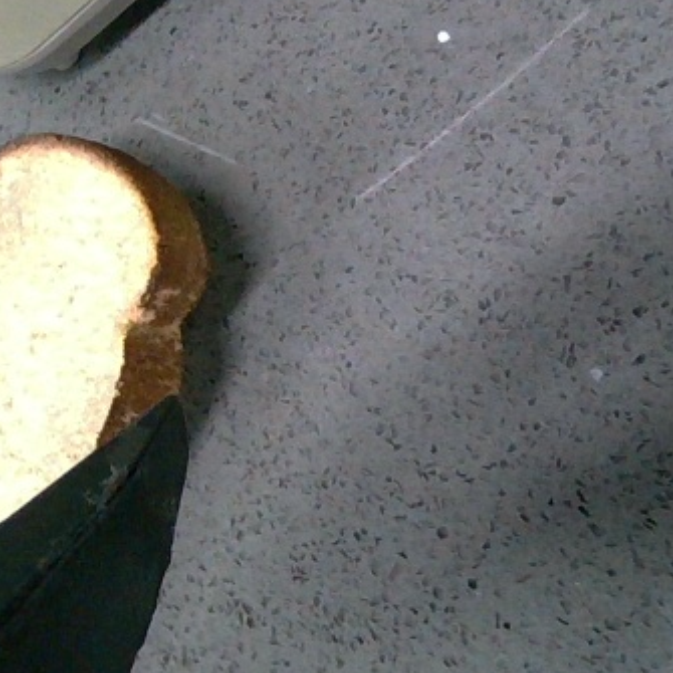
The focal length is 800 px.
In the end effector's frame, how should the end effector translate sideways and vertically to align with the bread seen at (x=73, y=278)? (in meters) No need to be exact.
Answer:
Left 0.11 m; down 0.05 m.
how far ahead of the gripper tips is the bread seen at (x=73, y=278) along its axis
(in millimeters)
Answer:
105 mm.
